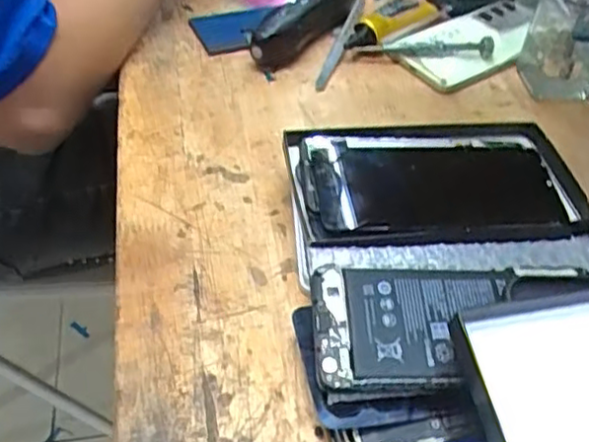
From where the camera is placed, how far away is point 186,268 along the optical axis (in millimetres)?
408

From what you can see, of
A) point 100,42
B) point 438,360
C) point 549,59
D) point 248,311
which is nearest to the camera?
point 438,360

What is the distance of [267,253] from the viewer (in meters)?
0.42

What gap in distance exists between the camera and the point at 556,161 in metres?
0.46

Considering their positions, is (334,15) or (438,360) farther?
(334,15)

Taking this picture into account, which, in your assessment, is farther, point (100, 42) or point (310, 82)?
point (310, 82)

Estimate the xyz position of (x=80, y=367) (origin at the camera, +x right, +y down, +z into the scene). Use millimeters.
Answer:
(-365, 250, 1176)

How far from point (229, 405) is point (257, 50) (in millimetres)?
280

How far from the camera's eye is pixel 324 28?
1.841 ft

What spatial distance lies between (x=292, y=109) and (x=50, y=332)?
2.651 ft

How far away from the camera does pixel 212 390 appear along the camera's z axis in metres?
0.36

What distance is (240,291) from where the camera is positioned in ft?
1.32

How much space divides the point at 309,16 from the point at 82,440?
785 mm

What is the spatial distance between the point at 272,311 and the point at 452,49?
0.29 metres

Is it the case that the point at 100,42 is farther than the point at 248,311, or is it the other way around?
the point at 100,42

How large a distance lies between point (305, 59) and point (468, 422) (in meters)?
0.33

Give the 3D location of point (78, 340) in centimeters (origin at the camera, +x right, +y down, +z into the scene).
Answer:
(-36.6, 20.3, 116.8)

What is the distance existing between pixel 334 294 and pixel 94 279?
44.5 cm

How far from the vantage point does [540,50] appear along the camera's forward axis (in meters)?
0.53

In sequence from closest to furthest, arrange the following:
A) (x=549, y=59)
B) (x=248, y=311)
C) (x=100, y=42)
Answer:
1. (x=248, y=311)
2. (x=100, y=42)
3. (x=549, y=59)

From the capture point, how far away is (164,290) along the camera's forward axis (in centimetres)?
39.9

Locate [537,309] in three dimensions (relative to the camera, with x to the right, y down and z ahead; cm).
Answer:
(12.5, 4.5, 35.0)

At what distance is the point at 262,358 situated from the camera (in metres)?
0.38
